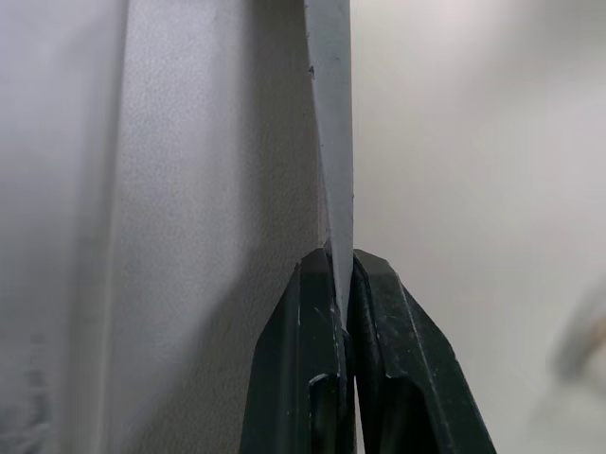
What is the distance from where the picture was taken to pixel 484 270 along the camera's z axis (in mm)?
109

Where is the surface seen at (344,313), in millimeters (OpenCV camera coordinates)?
(8, 17, 74)

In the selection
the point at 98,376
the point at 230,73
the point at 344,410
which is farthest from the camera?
the point at 230,73

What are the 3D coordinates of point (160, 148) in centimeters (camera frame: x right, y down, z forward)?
(-4.1, -2.3, 10.7)

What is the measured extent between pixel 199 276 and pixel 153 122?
0.160 ft

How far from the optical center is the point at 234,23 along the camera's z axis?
0.383ft

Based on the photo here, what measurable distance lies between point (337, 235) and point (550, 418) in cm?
8.1

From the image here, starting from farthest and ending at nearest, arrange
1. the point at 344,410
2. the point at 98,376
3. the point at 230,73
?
the point at 230,73
the point at 98,376
the point at 344,410

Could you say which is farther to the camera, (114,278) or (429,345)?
(114,278)

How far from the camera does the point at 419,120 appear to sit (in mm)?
117

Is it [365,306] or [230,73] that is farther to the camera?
[230,73]

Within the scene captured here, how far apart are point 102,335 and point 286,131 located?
0.236 feet

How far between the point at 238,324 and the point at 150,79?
3.09 inches

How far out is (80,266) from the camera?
0.098 metres

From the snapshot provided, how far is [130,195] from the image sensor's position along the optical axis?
0.103 m

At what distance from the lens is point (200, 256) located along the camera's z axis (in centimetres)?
9.8

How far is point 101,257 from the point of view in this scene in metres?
0.098

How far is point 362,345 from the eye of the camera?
6.8 cm

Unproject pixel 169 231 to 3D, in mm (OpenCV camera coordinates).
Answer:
(-36, 1, 100)

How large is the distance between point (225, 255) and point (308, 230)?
0.023 m

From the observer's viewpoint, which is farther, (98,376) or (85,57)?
(85,57)

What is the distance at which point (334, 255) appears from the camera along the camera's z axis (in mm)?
77

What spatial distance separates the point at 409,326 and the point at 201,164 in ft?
0.236
